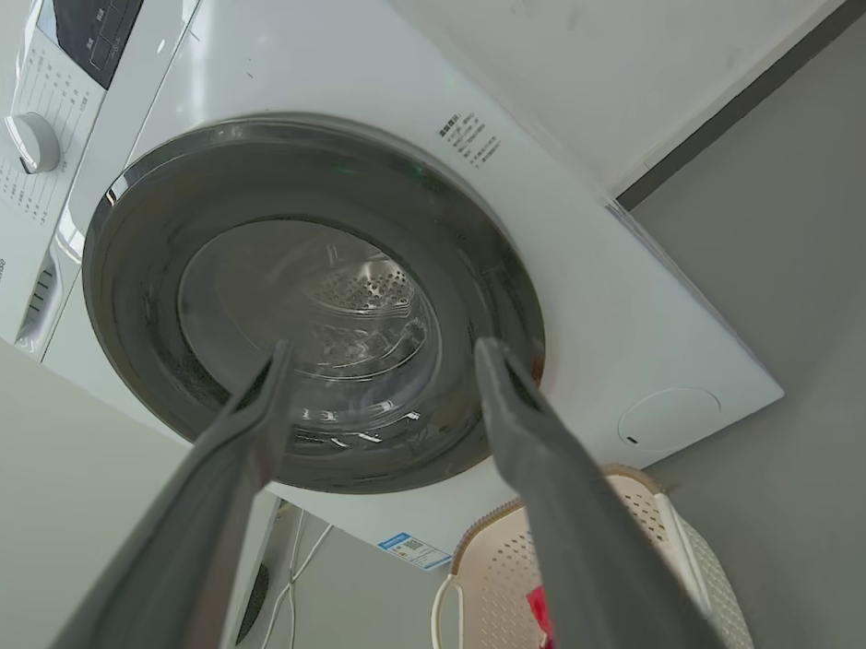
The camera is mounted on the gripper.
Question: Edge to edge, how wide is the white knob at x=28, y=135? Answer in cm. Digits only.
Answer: 4.4

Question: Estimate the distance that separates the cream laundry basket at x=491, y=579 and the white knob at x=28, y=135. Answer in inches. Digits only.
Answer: 28.9

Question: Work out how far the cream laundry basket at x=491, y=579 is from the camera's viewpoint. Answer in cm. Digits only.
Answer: 61.0

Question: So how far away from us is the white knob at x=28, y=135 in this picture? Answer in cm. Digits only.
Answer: 41.5

